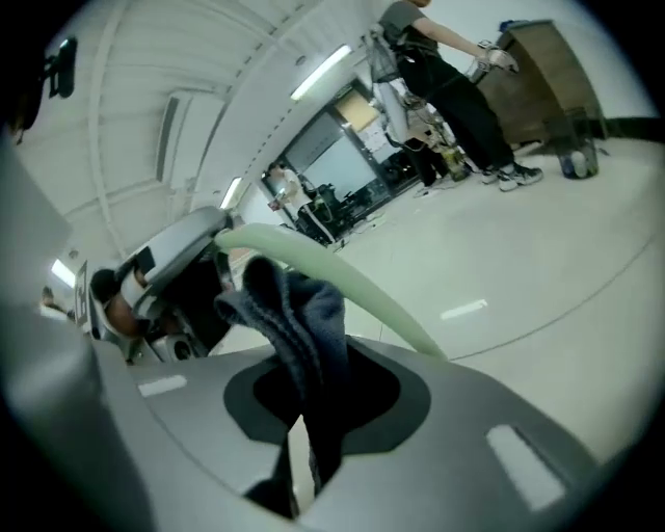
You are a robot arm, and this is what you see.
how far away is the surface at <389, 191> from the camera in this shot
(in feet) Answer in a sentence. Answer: Looking through the camera, the surface at <389, 191> is about 10.1 ft away.
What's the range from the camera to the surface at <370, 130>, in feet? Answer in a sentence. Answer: The picture puts the surface at <370, 130> at a depth of 8.5 ft.
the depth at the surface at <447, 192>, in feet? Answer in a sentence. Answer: In this image, the depth of the surface at <447, 192> is roughly 3.7 ft.
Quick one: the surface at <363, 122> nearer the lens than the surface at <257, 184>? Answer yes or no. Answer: yes
